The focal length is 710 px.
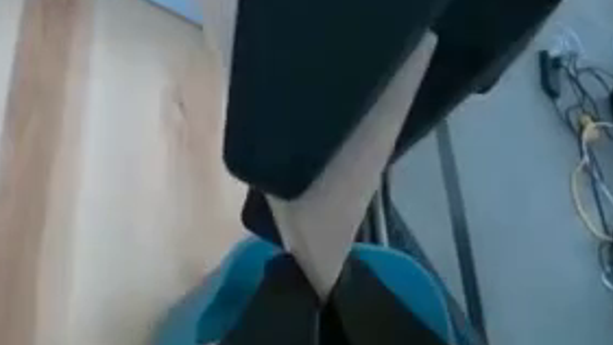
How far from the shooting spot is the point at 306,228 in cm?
10.1

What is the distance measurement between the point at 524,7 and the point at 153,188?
269 mm

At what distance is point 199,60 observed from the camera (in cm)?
44.5

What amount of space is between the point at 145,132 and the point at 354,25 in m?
0.315

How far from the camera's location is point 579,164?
2.806 m

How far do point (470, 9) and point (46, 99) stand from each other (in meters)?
0.267

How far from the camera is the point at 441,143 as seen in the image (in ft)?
7.356

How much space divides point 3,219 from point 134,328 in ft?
0.270

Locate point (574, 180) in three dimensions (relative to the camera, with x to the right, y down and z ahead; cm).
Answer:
(99.2, 2.8, 277.3)

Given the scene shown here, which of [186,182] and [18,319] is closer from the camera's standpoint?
[18,319]

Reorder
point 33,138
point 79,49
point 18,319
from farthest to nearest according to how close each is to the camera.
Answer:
1. point 79,49
2. point 33,138
3. point 18,319

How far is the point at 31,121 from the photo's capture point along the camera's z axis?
0.343 metres

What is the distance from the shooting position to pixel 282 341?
0.250ft

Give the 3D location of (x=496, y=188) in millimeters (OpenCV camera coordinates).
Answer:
(599, 52, 2354)

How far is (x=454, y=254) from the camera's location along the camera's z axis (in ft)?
6.708

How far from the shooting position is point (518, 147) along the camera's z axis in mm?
2573

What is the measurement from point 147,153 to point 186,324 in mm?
114

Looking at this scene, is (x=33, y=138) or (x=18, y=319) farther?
(x=33, y=138)

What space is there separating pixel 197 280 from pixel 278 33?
11.81 inches

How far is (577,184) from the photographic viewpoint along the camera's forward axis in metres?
2.756

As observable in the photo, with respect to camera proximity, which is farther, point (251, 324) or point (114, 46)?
point (114, 46)

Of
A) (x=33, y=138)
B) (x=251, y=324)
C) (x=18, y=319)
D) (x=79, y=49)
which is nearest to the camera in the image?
(x=251, y=324)

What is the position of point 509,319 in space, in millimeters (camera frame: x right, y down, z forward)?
(572, 422, 2104)
